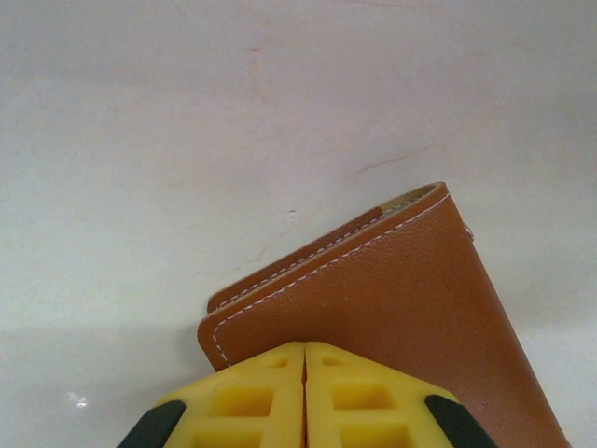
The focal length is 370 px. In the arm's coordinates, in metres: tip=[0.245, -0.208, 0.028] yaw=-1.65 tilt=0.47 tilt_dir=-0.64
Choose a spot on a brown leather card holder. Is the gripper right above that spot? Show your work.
Brown leather card holder: at (393, 288)
Going straight down, the gripper lands at: (292, 340)
Gap right in the picture: about 0.022 m
Gap up in the picture: about 0.018 m
Picture right, in the arm's axes = (cos(yaw), sin(yaw)) = (cos(-1.65), sin(-1.65)) = (-0.079, -0.997)
Picture up, in the arm's axes = (-sin(yaw), cos(yaw)) = (0.997, -0.079)
Move = gap right * picture right + gap up * picture up = 0.022 * (-0.079, -0.997) + 0.018 * (0.997, -0.079) = (0.016, -0.023) m
Goal = tip + move = (0.245, -0.208) + (0.016, -0.023) = (0.261, -0.231) m
Distance to move = sqrt(0.016^2 + (-0.023)^2) = 0.028 m
Lined up (within 0.02 m)? 0.028 >= 0.02, so no
